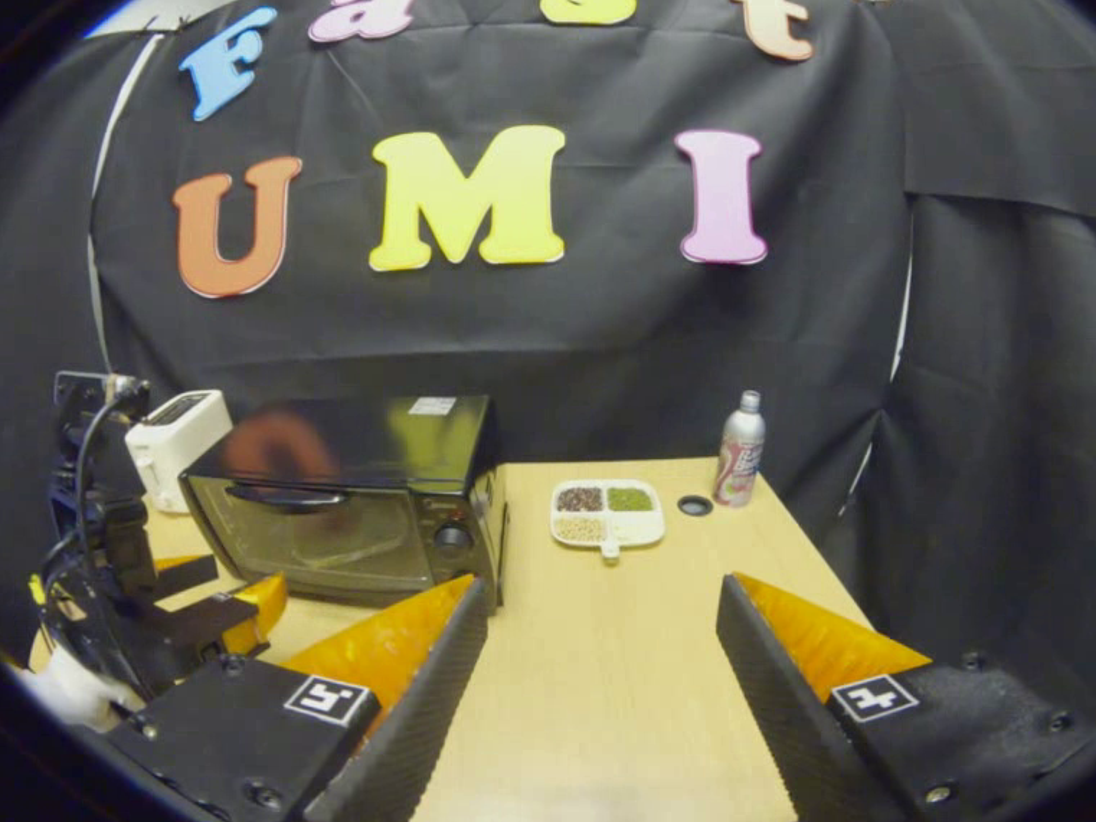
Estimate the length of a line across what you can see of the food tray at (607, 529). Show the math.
True span ≈ 15.6 cm
Edges: (550, 519), (663, 519)
Span in pixels = 663 − 550 = 113 px
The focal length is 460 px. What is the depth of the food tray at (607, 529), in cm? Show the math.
Distance = focal length × true span / span in pixels = 460 × 15.6 / 113 = 63.5 cm
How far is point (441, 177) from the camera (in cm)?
67.2
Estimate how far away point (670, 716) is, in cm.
32.2
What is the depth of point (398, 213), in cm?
67.6
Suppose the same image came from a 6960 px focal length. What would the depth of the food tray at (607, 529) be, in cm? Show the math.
Distance = focal length × true span / span in pixels = 6960 × 15.6 / 113 = 960.8 cm
